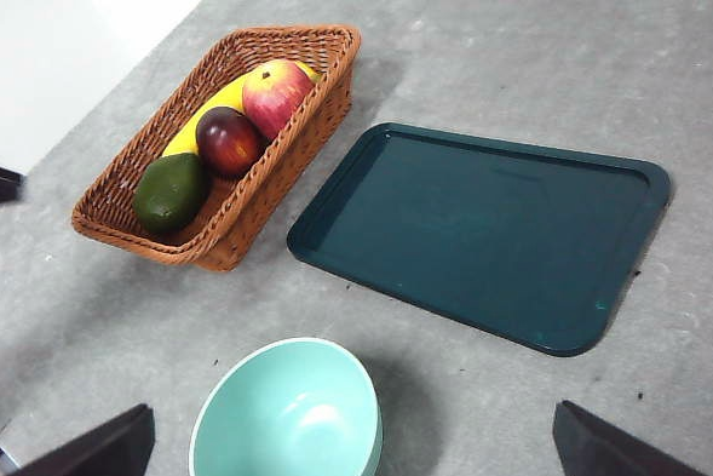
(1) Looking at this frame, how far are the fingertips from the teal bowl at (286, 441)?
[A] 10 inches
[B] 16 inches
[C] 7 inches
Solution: [A] 10 inches
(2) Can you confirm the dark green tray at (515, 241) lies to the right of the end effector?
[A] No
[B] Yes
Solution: [B] Yes
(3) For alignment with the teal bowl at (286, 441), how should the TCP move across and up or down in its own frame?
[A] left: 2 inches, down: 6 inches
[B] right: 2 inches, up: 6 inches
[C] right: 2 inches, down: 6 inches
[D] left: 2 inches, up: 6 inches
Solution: [A] left: 2 inches, down: 6 inches
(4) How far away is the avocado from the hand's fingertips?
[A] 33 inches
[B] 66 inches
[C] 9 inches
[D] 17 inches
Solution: [D] 17 inches
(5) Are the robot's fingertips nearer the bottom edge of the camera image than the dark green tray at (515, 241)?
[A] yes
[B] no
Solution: [A] yes
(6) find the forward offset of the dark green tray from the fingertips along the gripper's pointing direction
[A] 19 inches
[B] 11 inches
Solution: [B] 11 inches
